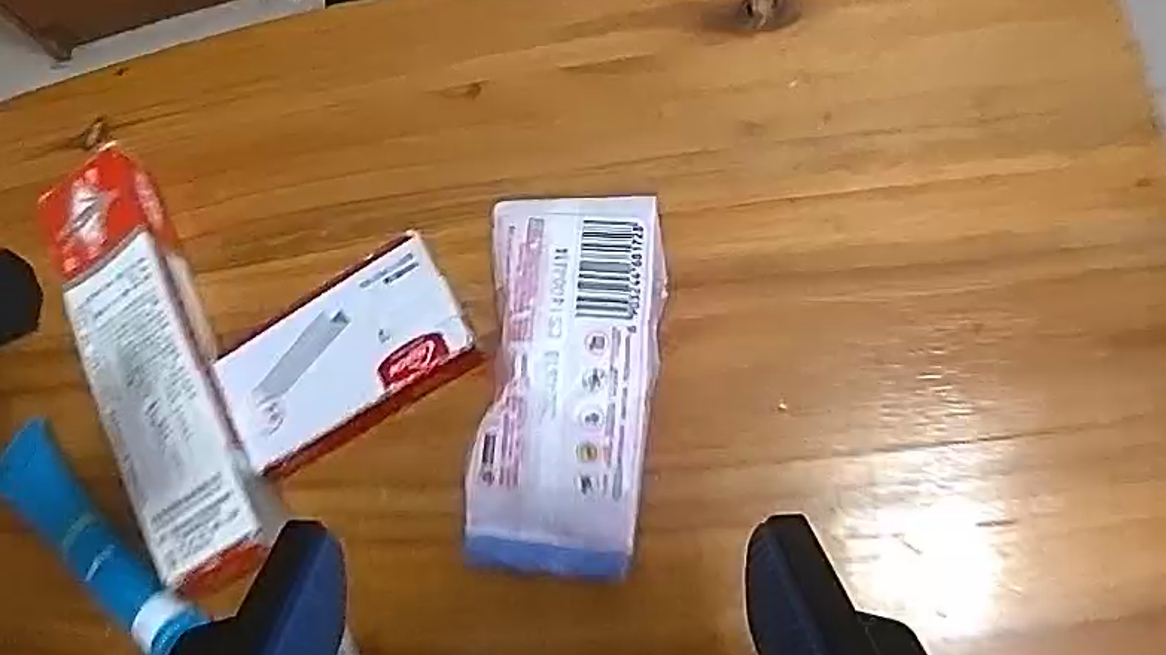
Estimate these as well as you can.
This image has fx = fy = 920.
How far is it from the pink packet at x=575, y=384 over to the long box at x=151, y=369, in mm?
122
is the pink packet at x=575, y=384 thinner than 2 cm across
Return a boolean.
False
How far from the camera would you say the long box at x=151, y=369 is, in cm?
24.3
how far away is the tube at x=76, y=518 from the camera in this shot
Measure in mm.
247
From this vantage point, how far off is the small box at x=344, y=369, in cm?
23.6
